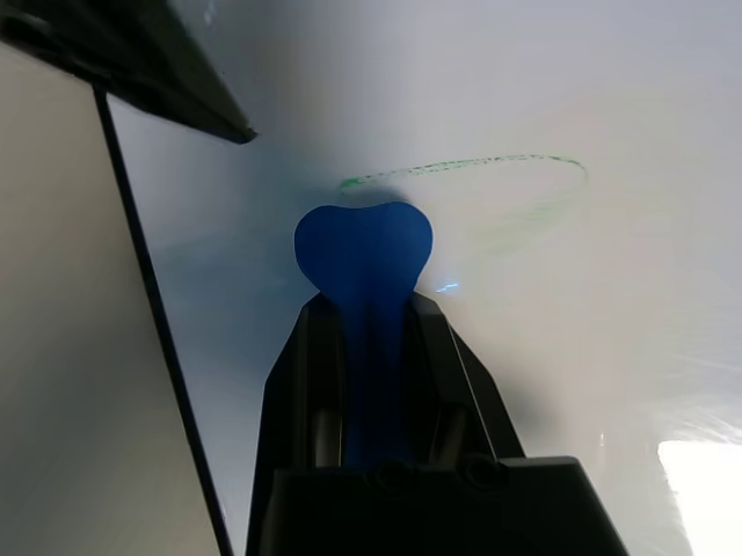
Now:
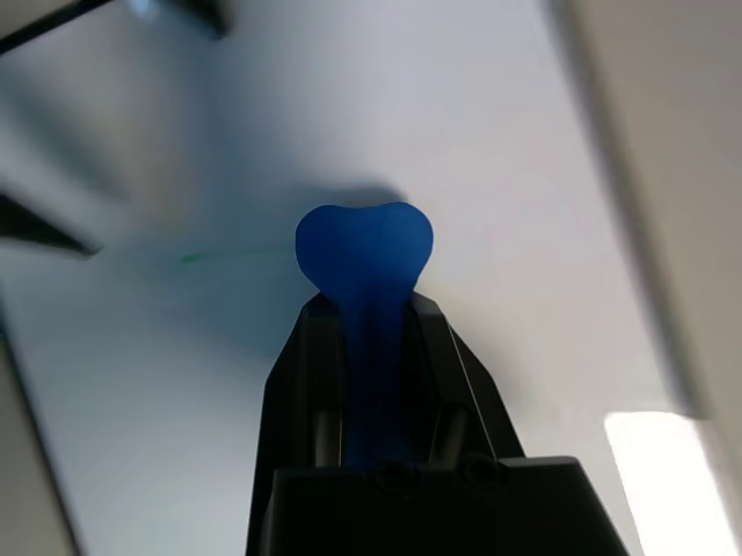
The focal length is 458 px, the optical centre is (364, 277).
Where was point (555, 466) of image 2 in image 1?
on the gripper
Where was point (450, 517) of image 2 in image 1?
on the gripper
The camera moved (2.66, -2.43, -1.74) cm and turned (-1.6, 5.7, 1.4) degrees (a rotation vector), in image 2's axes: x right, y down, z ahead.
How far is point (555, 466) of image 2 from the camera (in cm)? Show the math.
Same point in image 1: it moves with the camera, so can't triangulate
Estimated depth ≈ 6.7 cm
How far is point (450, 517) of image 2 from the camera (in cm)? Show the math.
Same point in image 1: it moves with the camera, so can't triangulate
Estimated depth ≈ 5.9 cm
